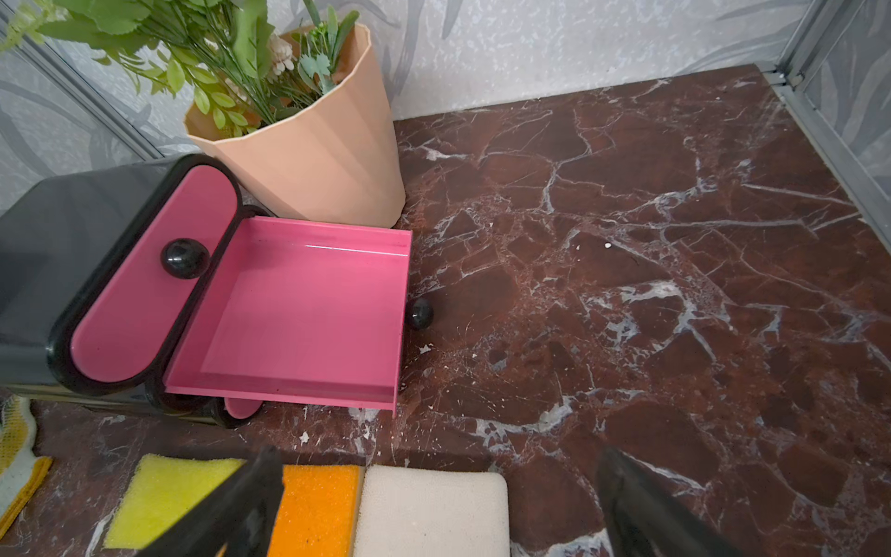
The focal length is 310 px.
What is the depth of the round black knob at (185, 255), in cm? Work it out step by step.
Physical span ≈ 3.0 cm
Opposite edges: (185, 238), (185, 279)
Span in the image = 279 − 238 = 41 px
Distance from the camera = focal length × physical span / span in the image = 310 × 3.0 / 41 = 22.7 cm
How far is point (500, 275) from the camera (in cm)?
34.8
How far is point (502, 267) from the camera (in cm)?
35.3
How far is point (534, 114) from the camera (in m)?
0.47
